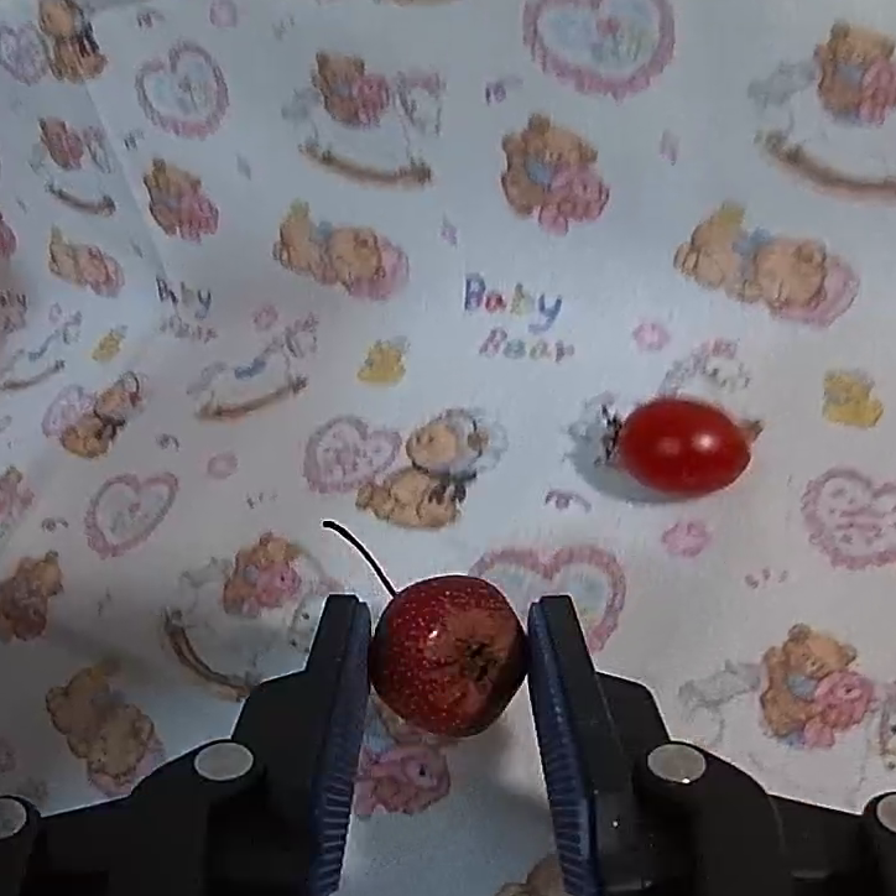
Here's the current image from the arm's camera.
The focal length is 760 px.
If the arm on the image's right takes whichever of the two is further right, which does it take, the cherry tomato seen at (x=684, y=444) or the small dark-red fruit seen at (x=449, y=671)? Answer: the cherry tomato
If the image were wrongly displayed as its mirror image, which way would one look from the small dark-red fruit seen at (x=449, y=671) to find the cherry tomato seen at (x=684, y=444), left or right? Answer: left
